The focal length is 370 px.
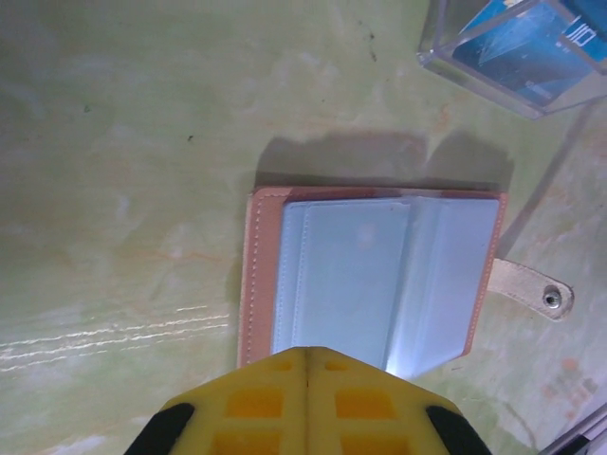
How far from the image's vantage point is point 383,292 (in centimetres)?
16.7

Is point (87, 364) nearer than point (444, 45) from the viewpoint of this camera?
Yes

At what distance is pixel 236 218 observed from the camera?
13.2 centimetres

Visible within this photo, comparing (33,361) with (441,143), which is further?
(441,143)

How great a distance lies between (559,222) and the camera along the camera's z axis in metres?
0.27

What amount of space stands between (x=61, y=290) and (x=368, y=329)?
120 millimetres

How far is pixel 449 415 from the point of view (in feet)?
0.20

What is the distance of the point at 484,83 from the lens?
0.18 metres

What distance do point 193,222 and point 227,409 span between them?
0.07m

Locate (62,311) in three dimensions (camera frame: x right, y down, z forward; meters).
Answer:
(-0.071, 0.025, 0.109)

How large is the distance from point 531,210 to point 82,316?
25.7 cm

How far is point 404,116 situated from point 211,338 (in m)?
0.12

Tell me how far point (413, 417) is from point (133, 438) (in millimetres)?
116

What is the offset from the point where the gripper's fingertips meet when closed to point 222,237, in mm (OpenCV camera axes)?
(-29, -26, 35)

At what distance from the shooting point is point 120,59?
100 mm

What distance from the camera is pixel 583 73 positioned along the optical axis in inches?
7.12

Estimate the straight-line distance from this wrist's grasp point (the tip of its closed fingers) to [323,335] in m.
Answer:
0.06

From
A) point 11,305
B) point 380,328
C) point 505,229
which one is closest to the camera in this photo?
point 11,305

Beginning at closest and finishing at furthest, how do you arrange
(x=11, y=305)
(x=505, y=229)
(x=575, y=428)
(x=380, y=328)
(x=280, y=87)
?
(x=11, y=305) < (x=280, y=87) < (x=380, y=328) < (x=505, y=229) < (x=575, y=428)

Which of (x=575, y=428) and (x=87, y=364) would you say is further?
(x=575, y=428)

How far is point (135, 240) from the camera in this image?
0.378 ft

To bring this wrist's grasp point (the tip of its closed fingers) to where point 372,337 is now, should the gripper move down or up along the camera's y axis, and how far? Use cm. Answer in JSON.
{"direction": "down", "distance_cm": 2.1}

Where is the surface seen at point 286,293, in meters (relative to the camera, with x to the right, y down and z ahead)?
(-0.006, 0.025, 0.141)

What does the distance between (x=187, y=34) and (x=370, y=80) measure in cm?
7.2

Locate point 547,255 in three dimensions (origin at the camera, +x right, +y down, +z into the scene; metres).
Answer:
(0.182, 0.021, 0.275)

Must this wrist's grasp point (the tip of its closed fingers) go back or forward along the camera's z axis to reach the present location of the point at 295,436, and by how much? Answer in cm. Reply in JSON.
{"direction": "back", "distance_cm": 3.9}

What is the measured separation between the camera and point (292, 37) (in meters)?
0.12
